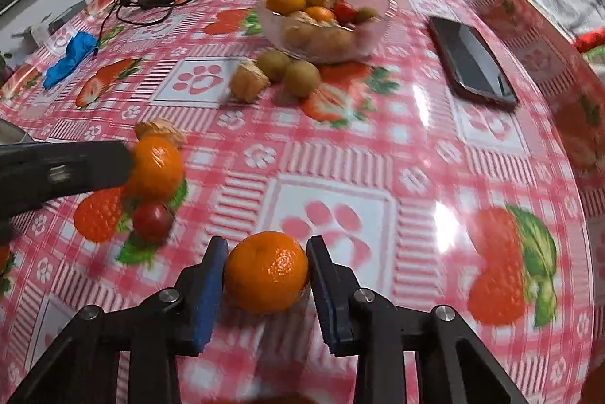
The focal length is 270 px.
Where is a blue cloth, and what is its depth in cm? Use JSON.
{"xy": [83, 43], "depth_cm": 30.3}
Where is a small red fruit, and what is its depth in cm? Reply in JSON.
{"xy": [152, 219], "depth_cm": 13.0}
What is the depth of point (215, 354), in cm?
10.5
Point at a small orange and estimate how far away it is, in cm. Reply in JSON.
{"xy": [267, 267], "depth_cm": 9.5}
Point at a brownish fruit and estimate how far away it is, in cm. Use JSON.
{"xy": [302, 79], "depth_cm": 18.1}
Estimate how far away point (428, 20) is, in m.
0.245
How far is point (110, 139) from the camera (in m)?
0.197
